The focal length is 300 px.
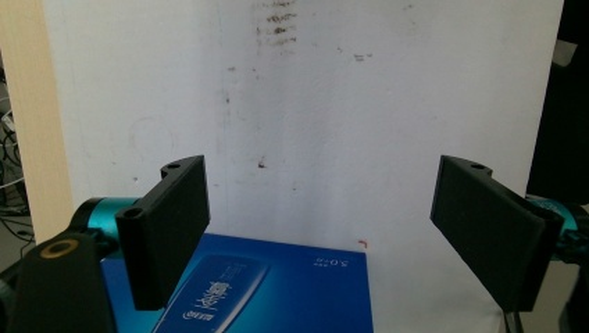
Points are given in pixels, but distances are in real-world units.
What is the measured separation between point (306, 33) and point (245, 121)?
10.4cm

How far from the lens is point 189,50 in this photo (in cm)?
30.7

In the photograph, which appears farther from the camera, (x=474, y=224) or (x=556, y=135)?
(x=556, y=135)

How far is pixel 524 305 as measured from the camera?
7.2 centimetres

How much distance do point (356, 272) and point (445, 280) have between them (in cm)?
10.4

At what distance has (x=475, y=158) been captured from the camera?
11.17 inches

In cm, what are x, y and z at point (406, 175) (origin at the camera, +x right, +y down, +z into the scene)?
(11.0, 0.9, 29.7)

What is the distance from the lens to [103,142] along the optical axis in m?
0.348

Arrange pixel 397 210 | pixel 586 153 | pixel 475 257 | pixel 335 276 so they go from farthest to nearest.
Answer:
pixel 586 153 > pixel 397 210 > pixel 335 276 > pixel 475 257

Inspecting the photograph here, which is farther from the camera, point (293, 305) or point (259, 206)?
point (259, 206)

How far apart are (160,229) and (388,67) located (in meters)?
0.262

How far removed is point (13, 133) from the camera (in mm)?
1136

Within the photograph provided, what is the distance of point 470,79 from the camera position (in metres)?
0.271

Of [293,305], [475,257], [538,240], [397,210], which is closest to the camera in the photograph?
[538,240]

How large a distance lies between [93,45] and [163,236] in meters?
0.345

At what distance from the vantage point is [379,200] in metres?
0.307

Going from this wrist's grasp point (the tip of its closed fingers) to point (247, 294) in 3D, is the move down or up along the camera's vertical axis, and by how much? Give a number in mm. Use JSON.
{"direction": "down", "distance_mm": 99}

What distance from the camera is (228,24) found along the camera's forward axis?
29.5 centimetres

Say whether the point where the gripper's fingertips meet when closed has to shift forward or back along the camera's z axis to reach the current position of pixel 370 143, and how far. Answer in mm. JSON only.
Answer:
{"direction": "forward", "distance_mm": 183}

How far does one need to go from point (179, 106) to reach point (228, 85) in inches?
2.35

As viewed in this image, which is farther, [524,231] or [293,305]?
[293,305]

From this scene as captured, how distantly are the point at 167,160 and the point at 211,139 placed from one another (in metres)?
0.060

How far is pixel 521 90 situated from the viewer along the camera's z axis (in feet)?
0.872

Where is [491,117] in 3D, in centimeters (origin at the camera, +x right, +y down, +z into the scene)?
(18.0, -4.5, 27.4)

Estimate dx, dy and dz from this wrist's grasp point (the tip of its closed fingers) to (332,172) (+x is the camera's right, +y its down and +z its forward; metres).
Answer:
(0.029, -0.001, 0.195)

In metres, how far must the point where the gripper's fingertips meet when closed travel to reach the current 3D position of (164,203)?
0.057

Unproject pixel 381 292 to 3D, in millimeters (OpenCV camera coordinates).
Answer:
(94, 137, 328)
